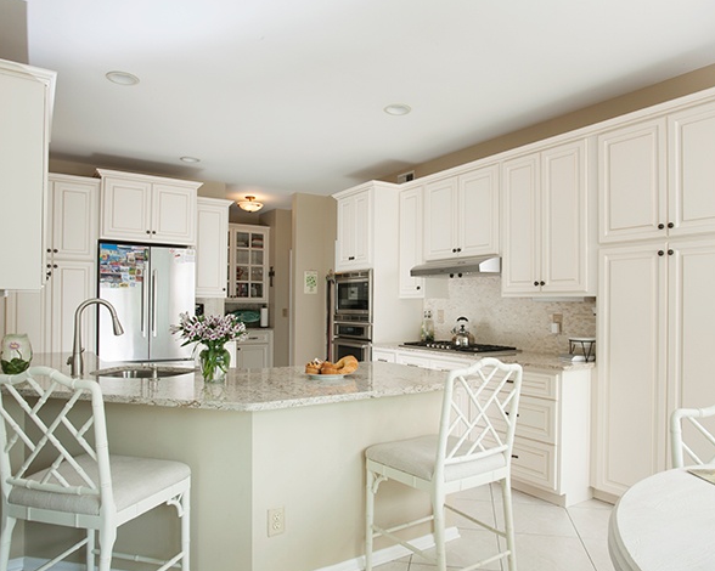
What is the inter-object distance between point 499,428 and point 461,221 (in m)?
1.70

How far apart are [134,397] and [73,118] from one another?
9.83 ft

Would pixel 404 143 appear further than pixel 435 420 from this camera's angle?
Yes

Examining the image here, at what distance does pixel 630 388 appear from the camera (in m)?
3.03

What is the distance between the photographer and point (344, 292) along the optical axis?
5.36 metres

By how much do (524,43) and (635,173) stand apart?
3.32 feet

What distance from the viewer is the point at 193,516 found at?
209 cm

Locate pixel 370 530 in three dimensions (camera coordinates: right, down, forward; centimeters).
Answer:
(6, 111, 231)

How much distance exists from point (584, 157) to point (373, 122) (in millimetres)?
1582

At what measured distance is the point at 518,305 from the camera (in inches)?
164

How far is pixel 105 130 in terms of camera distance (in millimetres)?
4238

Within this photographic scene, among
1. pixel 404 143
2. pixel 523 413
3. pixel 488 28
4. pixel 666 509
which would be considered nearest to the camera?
pixel 666 509

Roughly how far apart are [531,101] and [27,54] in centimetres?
317

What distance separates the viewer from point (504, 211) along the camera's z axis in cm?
388

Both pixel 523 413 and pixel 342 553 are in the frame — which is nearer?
pixel 342 553

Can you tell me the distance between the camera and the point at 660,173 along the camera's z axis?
289cm

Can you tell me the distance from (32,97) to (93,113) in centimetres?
167

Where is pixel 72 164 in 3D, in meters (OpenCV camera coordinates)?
(-2.89, -1.23, 5.17)

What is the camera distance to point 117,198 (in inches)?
186

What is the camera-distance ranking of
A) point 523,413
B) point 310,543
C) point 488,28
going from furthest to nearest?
point 523,413
point 488,28
point 310,543

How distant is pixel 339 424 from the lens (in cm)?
231

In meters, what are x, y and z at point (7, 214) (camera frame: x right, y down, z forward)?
(-1.55, -0.32, 2.27)

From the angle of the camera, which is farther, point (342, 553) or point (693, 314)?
point (693, 314)
